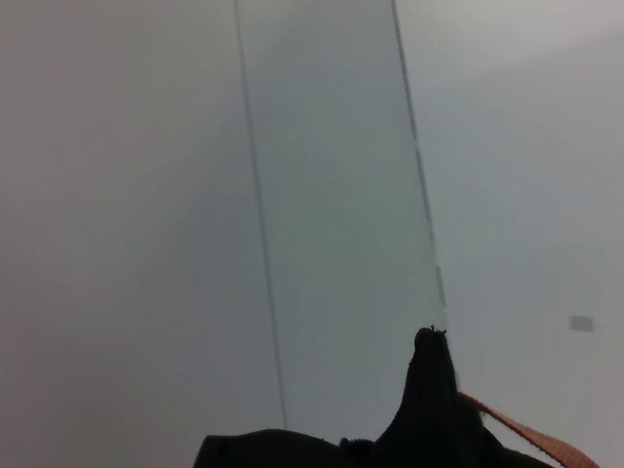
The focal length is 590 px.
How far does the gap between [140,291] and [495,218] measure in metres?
0.600

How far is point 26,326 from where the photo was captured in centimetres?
48.8

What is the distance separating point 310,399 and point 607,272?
0.465 meters

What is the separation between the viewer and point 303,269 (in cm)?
75.6

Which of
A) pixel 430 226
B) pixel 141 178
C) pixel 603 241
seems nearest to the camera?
pixel 141 178

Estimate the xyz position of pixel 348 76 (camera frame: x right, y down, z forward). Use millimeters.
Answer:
(67, -250, 928)

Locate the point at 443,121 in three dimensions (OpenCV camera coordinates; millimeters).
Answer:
(235, -198, 1021)

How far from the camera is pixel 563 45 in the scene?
36.08 inches

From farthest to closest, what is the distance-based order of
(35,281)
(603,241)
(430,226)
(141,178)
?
(430,226) > (603,241) > (141,178) > (35,281)

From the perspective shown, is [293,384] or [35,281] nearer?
[35,281]

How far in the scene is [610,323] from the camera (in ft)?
2.760

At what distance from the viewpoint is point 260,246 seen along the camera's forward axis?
0.709m

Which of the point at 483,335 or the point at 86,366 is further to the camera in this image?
the point at 483,335

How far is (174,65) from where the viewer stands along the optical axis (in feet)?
2.175

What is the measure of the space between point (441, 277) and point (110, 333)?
1.989 feet

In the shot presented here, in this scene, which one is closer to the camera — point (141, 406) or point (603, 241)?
point (141, 406)

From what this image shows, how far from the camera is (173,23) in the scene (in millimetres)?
675

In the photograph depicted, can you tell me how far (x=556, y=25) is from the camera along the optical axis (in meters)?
0.926

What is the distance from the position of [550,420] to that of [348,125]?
52.8cm

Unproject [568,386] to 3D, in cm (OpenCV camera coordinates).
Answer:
(37.9, 21.6, 86.5)

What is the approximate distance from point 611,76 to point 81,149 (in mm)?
742

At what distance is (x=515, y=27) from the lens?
96.3cm

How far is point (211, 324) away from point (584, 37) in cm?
70.4
